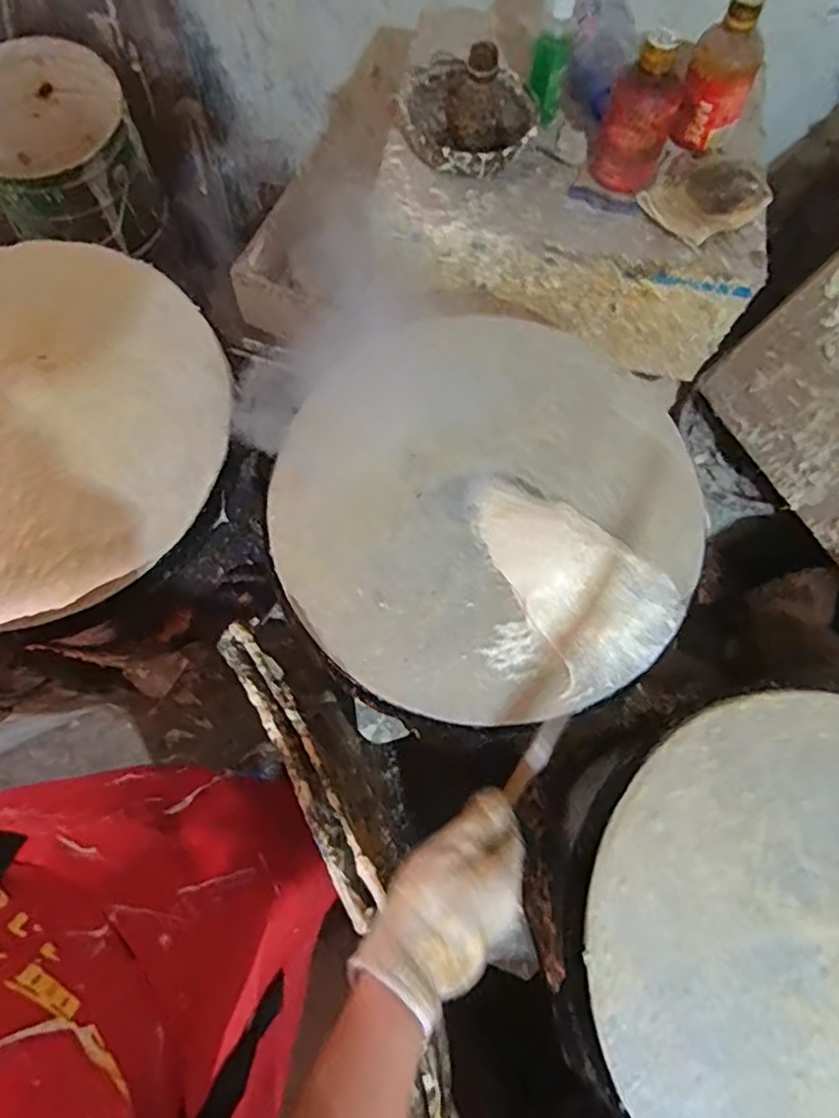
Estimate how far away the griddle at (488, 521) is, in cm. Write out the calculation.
Opposite edges: (266, 521), (708, 521)
Actual size ≈ 38.7 cm
Apparent size = 708 - 266 = 442 px
Focal length ≈ 630 px
Distance = focal length * actual size / apparent size = 630 * 38.7 / 442 = 55.2 cm
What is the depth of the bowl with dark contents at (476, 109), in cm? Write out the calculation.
Opposite edges: (407, 144), (523, 83)
Actual size ≈ 13.8 cm
Apparent size = sqrt((523 - 407)^2 + (144 - 83)^2) = 131 px
Distance = focal length * actual size / apparent size = 630 * 13.8 / 131 = 66.4 cm
